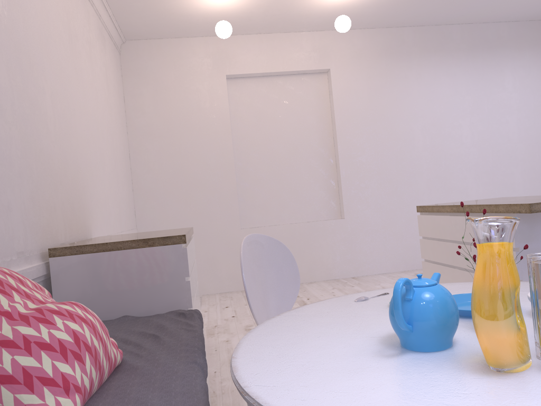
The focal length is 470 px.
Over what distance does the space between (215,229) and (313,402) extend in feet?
15.2

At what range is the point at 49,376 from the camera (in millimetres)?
1039

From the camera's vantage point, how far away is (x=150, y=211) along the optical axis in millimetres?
5243

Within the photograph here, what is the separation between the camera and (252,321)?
3895mm

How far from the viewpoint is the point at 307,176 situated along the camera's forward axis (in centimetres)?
562

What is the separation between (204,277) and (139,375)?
3.95m

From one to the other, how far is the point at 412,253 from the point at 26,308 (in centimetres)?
505

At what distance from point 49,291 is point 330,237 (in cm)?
364

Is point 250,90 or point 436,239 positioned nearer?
point 436,239

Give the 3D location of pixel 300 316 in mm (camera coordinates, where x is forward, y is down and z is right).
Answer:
(1317, 319, 84)

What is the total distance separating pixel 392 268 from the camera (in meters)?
5.59

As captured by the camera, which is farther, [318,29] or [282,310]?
[318,29]

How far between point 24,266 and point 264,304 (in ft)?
3.52

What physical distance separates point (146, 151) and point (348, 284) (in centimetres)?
268

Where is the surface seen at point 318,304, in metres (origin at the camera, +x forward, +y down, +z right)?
(1.44, 0.31, 0.15)

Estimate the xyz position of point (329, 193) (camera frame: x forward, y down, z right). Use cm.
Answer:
(565, -11, 72)

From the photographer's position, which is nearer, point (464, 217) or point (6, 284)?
point (6, 284)

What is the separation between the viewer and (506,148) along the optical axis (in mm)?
5806

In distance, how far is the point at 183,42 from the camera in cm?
532

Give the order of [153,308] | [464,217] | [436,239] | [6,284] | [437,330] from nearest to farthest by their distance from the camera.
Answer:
[437,330], [6,284], [153,308], [464,217], [436,239]

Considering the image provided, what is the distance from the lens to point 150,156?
5.25 meters

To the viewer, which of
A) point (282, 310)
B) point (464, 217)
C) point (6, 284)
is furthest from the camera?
point (464, 217)

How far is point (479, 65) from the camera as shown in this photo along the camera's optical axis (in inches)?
227
